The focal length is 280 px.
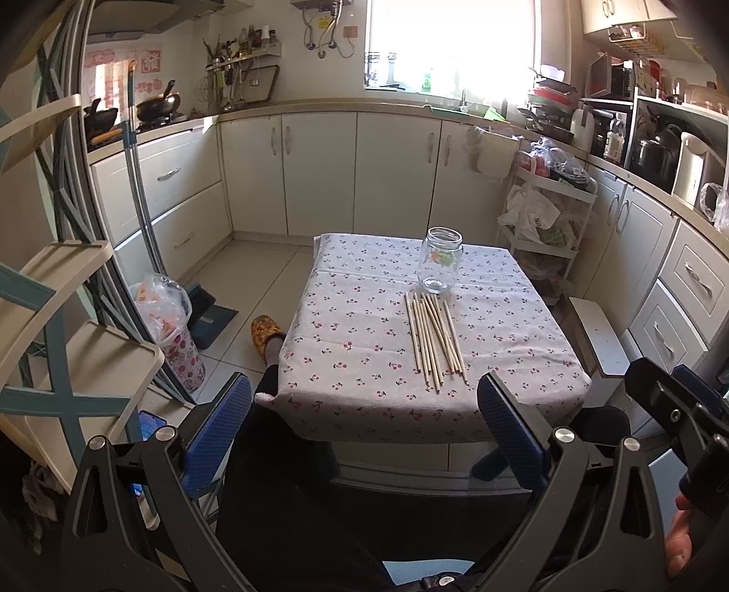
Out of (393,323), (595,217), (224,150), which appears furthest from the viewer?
(224,150)

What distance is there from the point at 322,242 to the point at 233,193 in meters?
1.022

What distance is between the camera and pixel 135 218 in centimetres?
80.2

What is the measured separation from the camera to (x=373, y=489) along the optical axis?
1.956 feet

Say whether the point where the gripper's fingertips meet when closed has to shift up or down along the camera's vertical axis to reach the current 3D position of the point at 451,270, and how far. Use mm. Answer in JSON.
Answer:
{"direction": "up", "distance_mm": 86}

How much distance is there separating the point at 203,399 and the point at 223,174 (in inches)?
46.38

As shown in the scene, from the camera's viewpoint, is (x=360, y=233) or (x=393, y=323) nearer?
(x=393, y=323)

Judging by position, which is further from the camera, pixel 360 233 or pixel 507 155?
pixel 360 233

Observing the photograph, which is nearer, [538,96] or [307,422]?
[307,422]

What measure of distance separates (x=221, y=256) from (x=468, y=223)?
1.340 meters

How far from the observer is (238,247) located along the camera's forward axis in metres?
1.524

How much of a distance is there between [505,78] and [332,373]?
6.348 feet

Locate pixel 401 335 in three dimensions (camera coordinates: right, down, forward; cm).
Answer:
(6.5, 6.5, 45.9)

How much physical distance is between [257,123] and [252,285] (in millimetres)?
812

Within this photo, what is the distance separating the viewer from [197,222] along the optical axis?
1.205m

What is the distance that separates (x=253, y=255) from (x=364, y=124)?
899 mm

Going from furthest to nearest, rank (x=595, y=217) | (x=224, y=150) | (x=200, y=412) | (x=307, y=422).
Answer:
(x=224, y=150) > (x=595, y=217) > (x=307, y=422) > (x=200, y=412)

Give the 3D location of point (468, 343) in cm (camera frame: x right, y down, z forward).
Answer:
(17.9, 8.0, 44.8)

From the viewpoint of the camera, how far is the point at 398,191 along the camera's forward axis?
125.3 cm

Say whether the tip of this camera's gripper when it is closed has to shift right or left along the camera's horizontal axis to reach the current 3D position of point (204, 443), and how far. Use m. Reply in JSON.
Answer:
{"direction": "left", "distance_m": 0.048}

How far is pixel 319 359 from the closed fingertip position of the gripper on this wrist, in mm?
287

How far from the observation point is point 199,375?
80.6 cm

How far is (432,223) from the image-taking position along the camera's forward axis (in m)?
1.319

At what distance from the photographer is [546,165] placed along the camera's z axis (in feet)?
2.762

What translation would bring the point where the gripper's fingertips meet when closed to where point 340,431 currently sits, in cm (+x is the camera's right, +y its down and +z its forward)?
(-3.1, 15.8, 23.7)

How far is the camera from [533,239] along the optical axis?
99.2 centimetres

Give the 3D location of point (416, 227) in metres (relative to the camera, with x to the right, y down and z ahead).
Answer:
(0.269, -0.341, 1.349)
